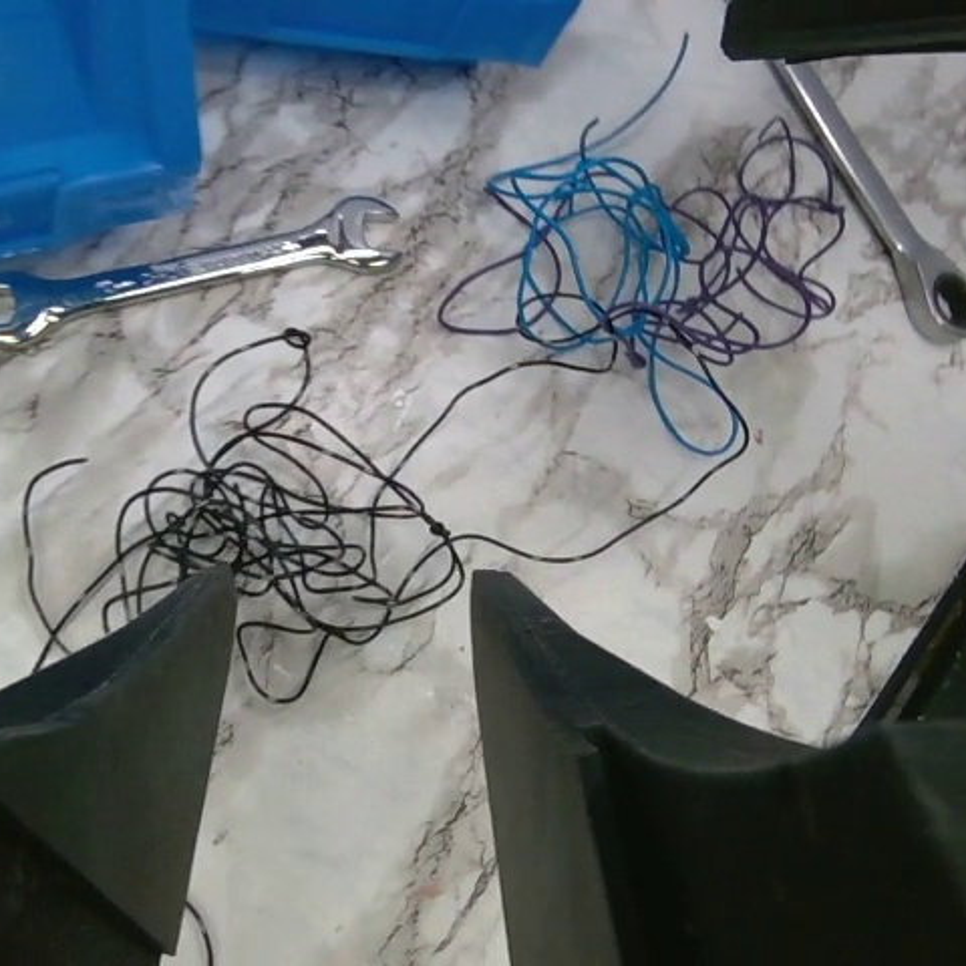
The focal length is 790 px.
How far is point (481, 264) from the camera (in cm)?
30.5
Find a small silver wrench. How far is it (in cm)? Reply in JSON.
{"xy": [45, 302], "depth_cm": 24.8}
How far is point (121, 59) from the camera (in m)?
0.216
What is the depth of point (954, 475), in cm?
35.4
